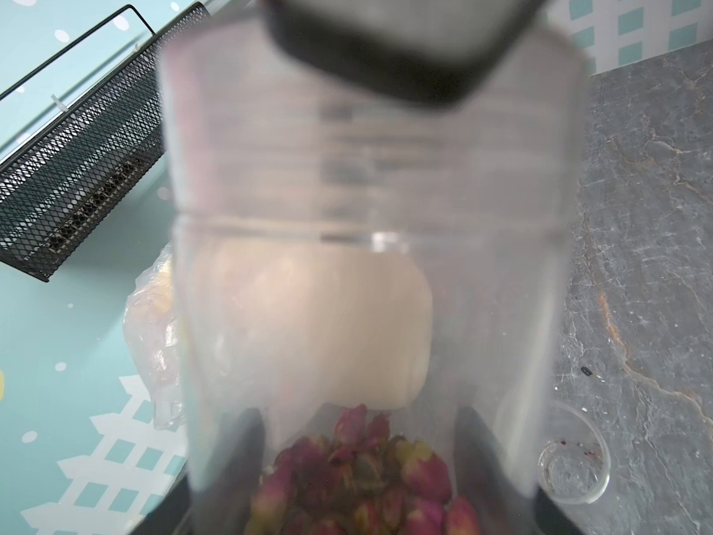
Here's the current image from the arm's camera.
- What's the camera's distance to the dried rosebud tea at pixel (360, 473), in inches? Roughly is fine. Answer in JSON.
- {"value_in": 2}
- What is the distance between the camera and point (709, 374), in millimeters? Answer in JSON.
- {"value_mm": 239}
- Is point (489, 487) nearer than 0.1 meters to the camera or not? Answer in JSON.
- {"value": true}
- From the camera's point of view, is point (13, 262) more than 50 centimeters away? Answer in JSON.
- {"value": false}
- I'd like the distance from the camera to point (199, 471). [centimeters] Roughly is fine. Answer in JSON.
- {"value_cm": 24}
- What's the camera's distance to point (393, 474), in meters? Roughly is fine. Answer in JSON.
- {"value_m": 0.06}
